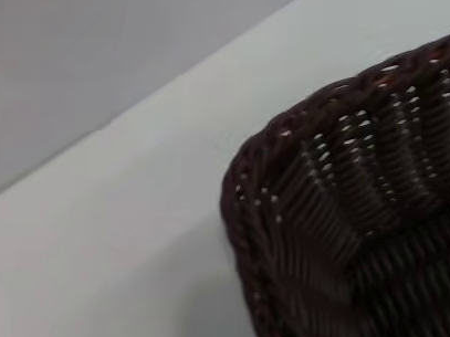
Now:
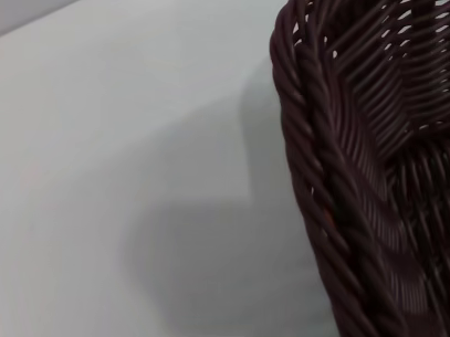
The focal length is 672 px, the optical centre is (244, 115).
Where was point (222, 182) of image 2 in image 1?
[223, 289]
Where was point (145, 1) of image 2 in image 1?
[139, 137]
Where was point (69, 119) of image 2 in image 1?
[87, 251]
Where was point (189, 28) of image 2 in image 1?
[179, 155]
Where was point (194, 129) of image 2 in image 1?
[193, 245]
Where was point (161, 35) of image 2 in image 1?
[157, 165]
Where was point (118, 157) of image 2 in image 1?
[132, 279]
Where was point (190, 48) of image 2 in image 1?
[182, 172]
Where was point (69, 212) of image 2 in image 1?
[96, 334]
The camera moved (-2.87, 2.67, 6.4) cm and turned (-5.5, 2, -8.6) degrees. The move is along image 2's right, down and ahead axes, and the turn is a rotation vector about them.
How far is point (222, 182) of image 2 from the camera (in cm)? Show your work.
Same point in image 1: (223, 289)
Lens distortion: small
With the camera's turn undone = (223, 289) rotated by (5.5, -2, 8.6) degrees = (180, 215)
Disparity in x = 180 - 222 = -42 px
Pixels from centre = 180 - 244 = -64 px
Depth = (focal length * move right - pixels from centre * move ahead) / disparity = (672 * (-2.87) - (-64) * 6.4) / (-42) = (-1928.64 - (-409.6)) / (-42) = -1519.04 / (-42) = 36.2 cm
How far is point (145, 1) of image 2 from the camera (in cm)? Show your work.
Same point in image 1: (139, 137)
Lens distortion: small
With the camera's turn undone = (139, 137) rotated by (5.5, -2, 8.6) degrees = (117, 55)
Disparity in y = 55 - 1 = 54 px
Pixels from centre = 55 - 115 = -60 px
Depth = (focal length * move down - pixels from centre * move ahead) / disparity = (672 * 2.67 - (-60) * 6.4) / 54 = (1794.24 - (-384)) / 54 = 2178.24 / 54 = 40.3 cm
